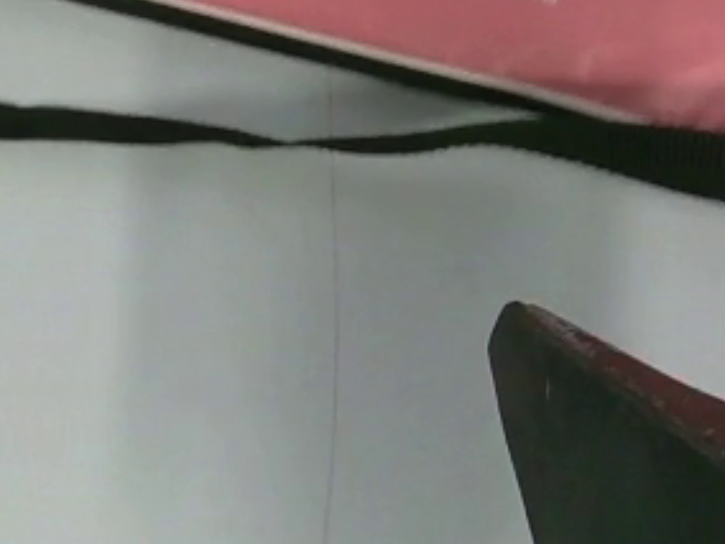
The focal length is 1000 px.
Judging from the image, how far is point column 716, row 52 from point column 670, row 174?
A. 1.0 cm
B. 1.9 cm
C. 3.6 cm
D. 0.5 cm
C. 3.6 cm
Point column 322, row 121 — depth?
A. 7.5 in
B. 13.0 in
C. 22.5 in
B. 13.0 in
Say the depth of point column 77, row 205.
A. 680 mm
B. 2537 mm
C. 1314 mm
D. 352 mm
D. 352 mm
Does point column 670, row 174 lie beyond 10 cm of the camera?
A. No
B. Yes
B. Yes
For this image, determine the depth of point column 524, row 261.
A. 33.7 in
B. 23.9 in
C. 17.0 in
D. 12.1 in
D. 12.1 in
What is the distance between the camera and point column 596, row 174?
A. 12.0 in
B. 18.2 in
A. 12.0 in
